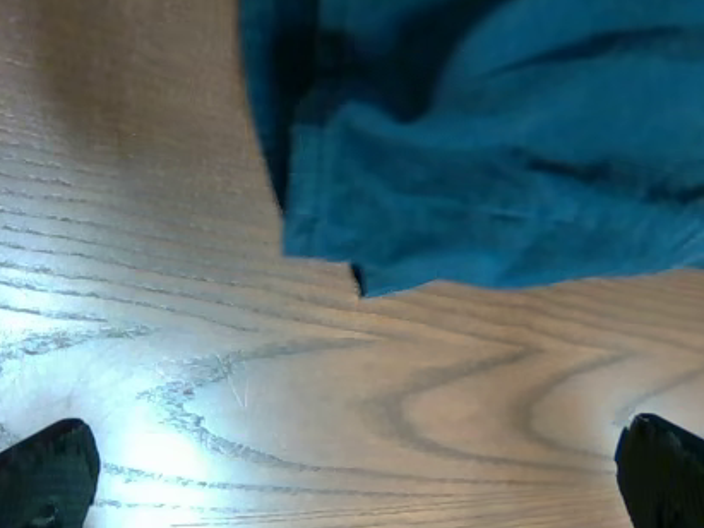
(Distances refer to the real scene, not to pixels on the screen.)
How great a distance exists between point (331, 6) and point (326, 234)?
0.323ft

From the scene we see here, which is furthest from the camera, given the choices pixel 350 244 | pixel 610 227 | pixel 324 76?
pixel 610 227

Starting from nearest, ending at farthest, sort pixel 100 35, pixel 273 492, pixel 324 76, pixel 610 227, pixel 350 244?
pixel 100 35 → pixel 324 76 → pixel 350 244 → pixel 273 492 → pixel 610 227

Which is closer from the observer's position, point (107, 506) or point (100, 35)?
point (100, 35)

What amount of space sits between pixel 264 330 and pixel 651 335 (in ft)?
0.887

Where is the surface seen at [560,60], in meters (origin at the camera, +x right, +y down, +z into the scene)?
(0.106, -0.103, 0.277)

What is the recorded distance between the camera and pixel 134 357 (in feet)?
0.787

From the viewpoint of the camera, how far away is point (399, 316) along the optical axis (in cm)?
28.9

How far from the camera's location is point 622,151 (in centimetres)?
31.1

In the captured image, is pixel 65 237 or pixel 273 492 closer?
pixel 65 237

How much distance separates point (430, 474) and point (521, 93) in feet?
0.713

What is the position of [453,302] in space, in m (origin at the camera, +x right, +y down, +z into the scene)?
(0.054, 0.021, 0.300)

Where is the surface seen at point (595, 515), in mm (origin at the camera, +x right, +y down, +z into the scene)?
(177, 182, 403)

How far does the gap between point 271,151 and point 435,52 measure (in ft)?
0.291

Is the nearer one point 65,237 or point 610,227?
point 65,237

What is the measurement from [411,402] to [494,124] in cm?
15.3

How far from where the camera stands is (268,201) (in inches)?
9.63

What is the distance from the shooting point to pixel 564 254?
312 mm

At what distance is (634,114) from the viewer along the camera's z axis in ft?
1.000

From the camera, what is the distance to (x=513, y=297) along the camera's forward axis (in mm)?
316

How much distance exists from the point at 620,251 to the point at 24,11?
1.039 ft

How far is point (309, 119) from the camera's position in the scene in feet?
0.779

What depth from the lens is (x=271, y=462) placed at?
281 mm
